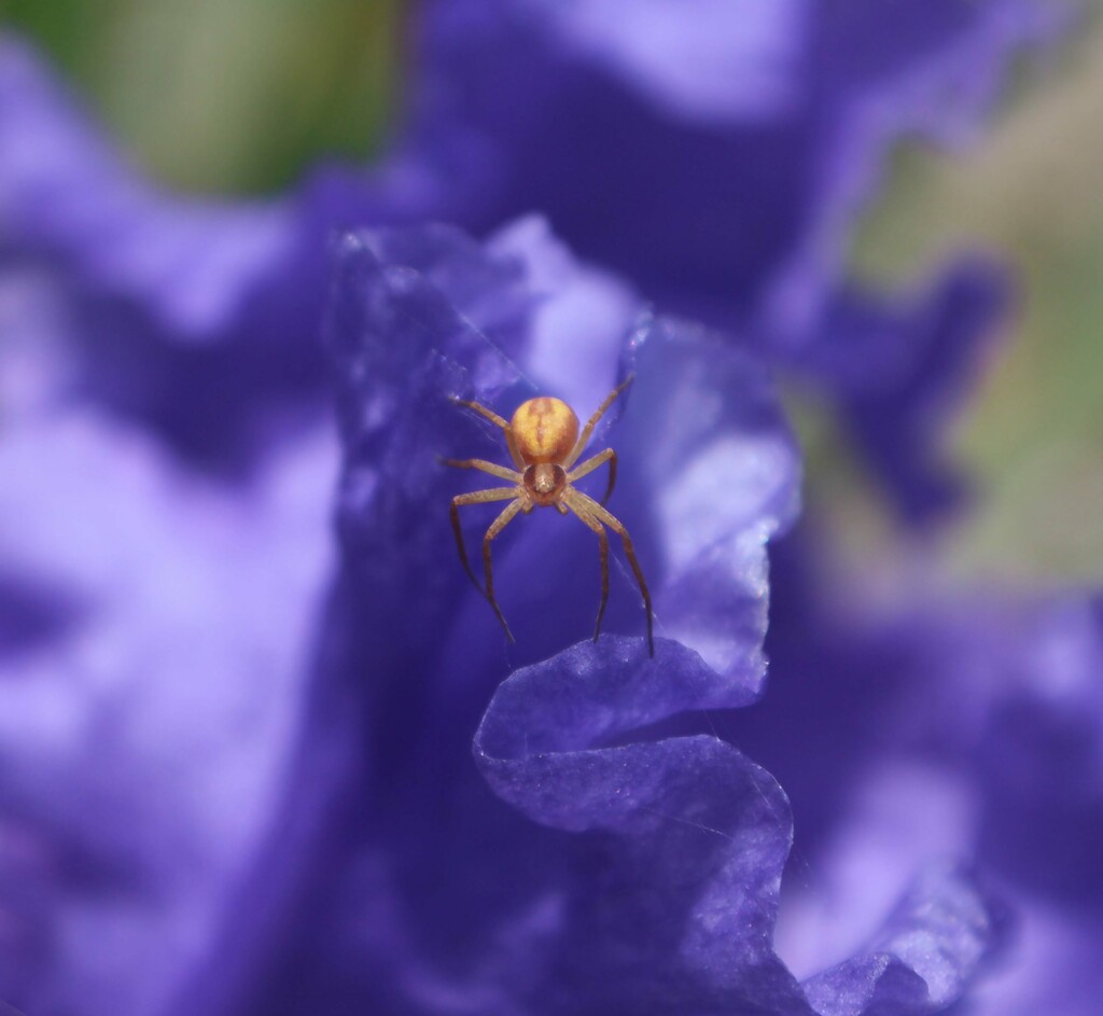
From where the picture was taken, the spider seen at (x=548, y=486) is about 10.2 centimeters away.
